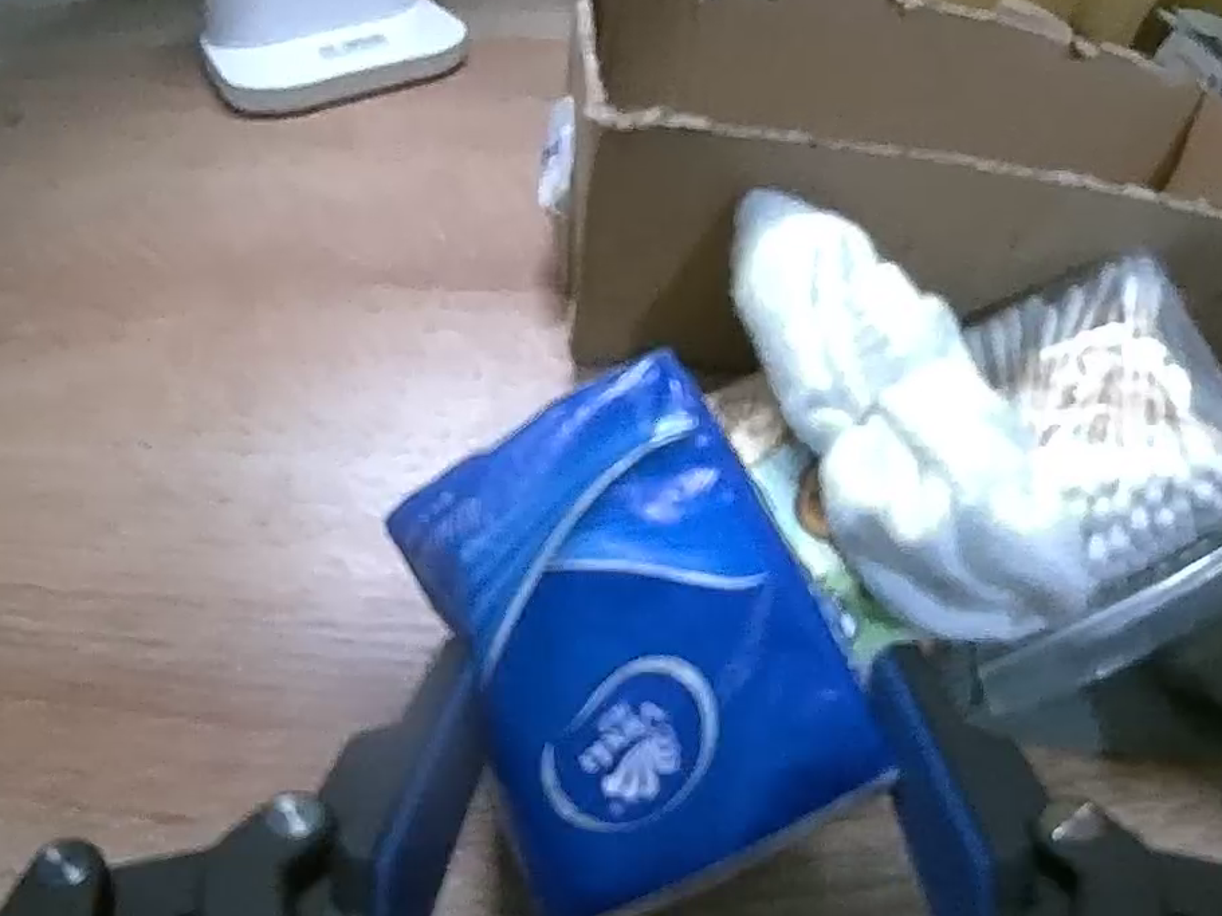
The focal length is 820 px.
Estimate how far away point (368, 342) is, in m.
0.193
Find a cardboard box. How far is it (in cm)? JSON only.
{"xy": [699, 124], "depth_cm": 15.1}
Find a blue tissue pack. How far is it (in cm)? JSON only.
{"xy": [678, 711], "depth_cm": 10.4}
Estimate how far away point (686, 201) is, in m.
0.166
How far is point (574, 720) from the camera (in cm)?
10.4
